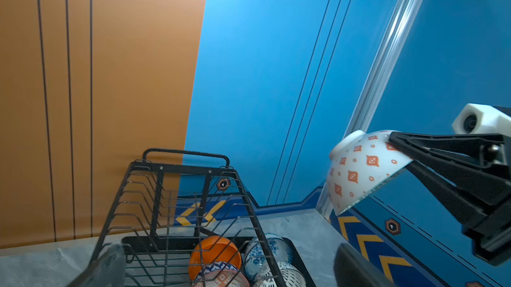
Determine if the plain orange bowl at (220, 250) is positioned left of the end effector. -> yes
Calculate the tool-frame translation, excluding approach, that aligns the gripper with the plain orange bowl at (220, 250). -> 1.8 cm left, 31.6 cm down
